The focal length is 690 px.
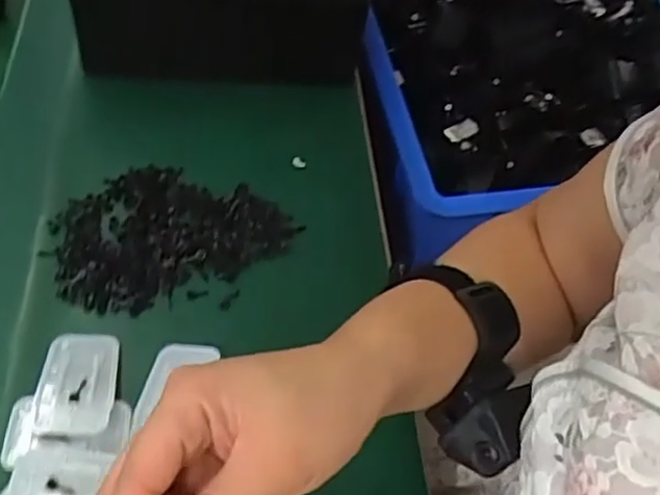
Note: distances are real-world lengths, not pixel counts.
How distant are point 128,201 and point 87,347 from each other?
4.69 inches

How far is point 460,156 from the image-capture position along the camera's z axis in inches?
26.02

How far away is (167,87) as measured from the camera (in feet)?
1.86

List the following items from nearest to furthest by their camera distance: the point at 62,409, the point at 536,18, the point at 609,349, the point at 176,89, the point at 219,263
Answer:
the point at 609,349 → the point at 62,409 → the point at 219,263 → the point at 176,89 → the point at 536,18

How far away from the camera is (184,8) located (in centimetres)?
50.3

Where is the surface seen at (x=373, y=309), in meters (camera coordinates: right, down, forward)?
(0.018, 0.028, 0.313)

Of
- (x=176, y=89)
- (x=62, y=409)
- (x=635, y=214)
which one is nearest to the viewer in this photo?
(x=635, y=214)

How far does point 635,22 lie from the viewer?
727 millimetres

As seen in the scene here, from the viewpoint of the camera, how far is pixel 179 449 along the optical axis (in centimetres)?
23.3

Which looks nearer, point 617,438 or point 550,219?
point 617,438

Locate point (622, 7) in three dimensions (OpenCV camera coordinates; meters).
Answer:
(0.287, -0.239, 0.723)

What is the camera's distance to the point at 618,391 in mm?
236

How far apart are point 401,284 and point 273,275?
143mm

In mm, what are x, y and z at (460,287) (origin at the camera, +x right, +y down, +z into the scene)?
(62, 19, 345)

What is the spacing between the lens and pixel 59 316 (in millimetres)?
437

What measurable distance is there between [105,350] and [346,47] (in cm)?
31.4

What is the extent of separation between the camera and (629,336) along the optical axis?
0.812 feet

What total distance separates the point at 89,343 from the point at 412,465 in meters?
0.21

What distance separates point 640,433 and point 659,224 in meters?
0.08

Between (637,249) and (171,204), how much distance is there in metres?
0.31

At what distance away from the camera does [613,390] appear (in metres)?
0.24

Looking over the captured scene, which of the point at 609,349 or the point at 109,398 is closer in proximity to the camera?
the point at 609,349

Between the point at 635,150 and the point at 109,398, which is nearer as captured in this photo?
the point at 635,150
